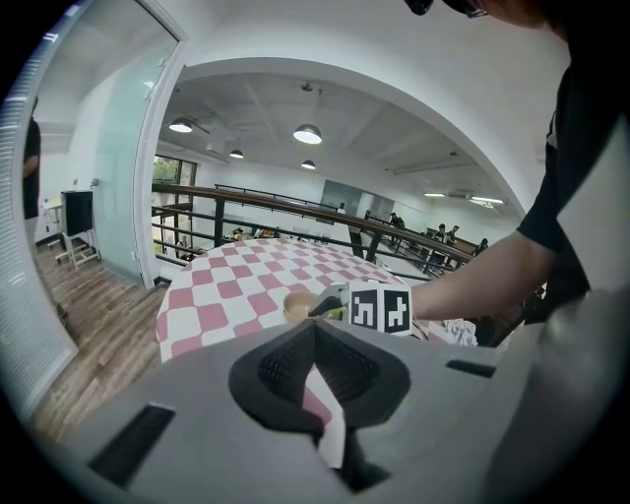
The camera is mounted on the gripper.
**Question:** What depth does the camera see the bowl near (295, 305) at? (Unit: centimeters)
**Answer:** About 39.1 cm.

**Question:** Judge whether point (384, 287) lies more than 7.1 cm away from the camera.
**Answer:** Yes.

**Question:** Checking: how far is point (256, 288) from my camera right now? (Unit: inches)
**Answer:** About 17.2 in.

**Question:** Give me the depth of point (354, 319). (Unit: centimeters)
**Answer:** About 18.5 cm.

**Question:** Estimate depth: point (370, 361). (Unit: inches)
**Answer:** About 2.3 in.

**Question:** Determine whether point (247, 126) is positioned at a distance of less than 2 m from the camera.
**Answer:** No.

